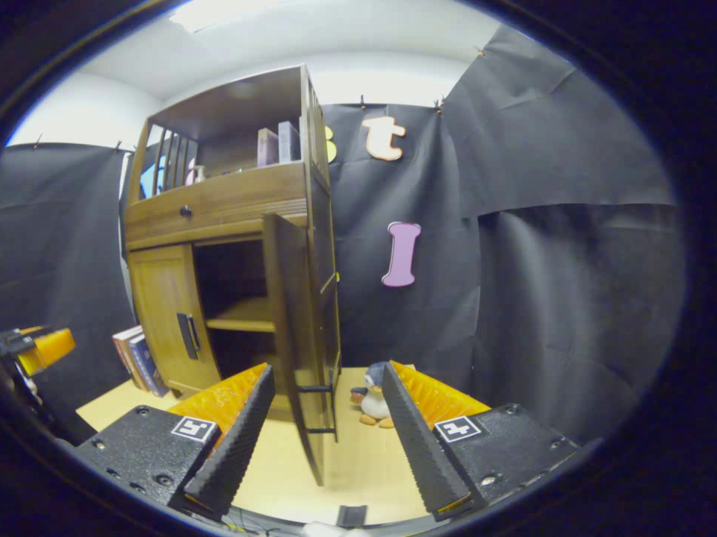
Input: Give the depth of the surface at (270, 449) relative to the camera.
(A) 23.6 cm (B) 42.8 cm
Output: B
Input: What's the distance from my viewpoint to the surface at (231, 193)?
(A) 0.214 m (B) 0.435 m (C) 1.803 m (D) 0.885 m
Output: B
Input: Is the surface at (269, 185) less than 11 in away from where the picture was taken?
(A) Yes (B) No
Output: B
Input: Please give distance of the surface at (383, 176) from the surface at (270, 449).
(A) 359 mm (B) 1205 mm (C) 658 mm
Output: B
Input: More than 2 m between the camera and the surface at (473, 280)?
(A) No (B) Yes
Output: A
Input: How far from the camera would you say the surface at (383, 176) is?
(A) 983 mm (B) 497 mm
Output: A
